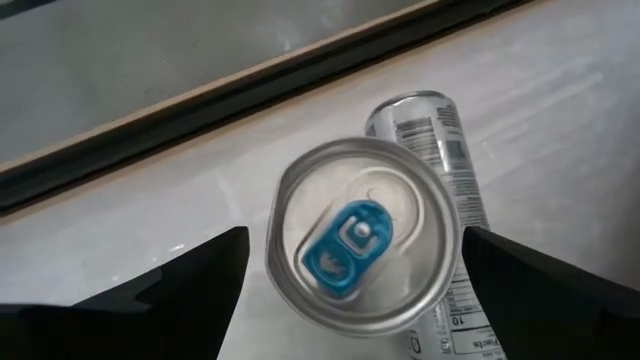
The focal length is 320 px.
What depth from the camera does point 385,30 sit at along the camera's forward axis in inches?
9.55

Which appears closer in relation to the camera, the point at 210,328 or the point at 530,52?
the point at 210,328

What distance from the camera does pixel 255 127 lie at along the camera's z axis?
0.236 m

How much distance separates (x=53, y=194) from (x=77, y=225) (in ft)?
0.094

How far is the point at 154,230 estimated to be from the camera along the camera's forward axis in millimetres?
217

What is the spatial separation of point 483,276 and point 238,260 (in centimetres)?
7.2

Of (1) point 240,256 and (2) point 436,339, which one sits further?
(2) point 436,339

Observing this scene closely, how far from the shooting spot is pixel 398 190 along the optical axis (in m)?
0.089

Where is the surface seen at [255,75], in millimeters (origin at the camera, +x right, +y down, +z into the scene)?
(-48, -77, 232)

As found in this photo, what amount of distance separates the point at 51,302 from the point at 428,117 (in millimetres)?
260

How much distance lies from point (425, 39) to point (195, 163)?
199mm

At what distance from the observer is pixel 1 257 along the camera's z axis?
0.212 metres

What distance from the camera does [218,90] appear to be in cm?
22.9

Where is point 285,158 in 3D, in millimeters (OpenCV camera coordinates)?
(-27, -17, 231)

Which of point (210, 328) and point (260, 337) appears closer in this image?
point (210, 328)

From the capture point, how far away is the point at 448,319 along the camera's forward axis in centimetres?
15.5

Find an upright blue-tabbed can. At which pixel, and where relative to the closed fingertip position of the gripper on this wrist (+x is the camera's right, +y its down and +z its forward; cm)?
[361,235], offset (0.0, -0.5, -2.6)

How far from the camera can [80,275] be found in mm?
209
